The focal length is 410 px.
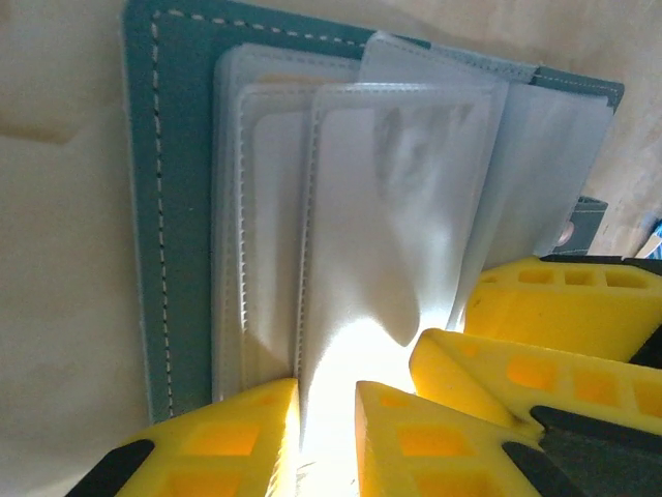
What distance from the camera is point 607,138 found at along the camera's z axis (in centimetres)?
16.8

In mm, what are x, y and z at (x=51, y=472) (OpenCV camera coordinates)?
(-52, 42, 77)

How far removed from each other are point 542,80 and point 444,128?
0.05 m

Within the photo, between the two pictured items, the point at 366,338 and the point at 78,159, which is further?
the point at 366,338

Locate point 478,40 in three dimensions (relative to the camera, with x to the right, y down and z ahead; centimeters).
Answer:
(3.8, -5.2, 9.9)

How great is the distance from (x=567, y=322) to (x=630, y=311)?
16mm

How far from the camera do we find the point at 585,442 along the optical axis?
2.77 inches

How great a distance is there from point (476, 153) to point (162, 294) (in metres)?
0.08

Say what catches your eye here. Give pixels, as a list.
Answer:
- clear sleeve (403, 207)

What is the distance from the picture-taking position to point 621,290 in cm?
11.4

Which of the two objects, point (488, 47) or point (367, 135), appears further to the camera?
point (488, 47)

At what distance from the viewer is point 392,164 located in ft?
0.27

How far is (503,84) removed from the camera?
0.10 meters

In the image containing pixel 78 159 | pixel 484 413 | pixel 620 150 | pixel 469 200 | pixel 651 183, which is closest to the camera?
pixel 78 159

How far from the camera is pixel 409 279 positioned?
0.335 ft

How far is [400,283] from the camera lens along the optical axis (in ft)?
0.33

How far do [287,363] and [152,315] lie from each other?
1.21 inches

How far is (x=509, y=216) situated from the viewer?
122mm
